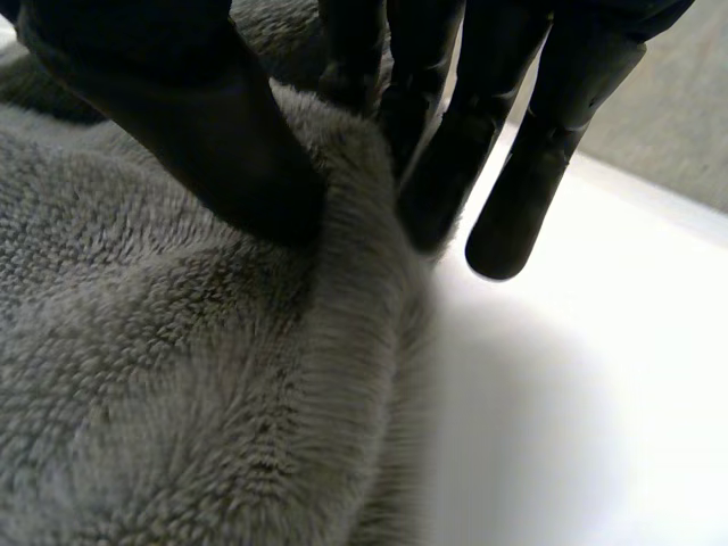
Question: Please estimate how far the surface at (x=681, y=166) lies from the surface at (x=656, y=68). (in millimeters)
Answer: 121 mm

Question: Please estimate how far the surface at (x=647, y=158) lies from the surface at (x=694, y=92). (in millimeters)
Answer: 81 mm

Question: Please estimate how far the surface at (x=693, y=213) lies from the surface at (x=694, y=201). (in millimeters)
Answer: 55 mm

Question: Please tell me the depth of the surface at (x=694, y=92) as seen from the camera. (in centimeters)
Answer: 50.1 cm

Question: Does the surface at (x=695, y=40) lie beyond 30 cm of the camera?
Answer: Yes

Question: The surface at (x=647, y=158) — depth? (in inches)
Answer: 21.5 in

